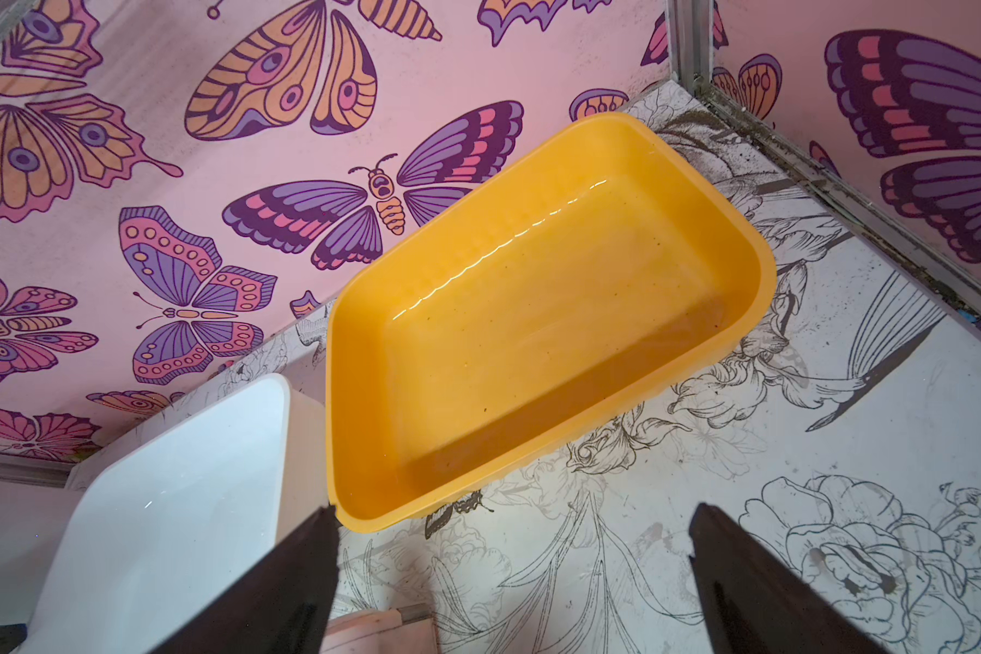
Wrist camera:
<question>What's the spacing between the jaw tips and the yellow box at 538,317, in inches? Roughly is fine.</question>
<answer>11 in.</answer>
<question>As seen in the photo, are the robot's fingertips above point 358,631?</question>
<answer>Yes.</answer>
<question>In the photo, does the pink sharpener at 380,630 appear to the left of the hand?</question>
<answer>Yes.</answer>
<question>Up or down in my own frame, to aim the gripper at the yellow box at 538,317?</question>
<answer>Down.</answer>
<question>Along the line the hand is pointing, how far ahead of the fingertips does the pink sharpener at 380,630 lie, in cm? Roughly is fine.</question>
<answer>6 cm.</answer>
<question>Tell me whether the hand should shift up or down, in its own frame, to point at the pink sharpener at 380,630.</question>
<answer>Down.</answer>
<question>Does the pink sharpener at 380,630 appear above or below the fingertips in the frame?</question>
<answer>Below.</answer>
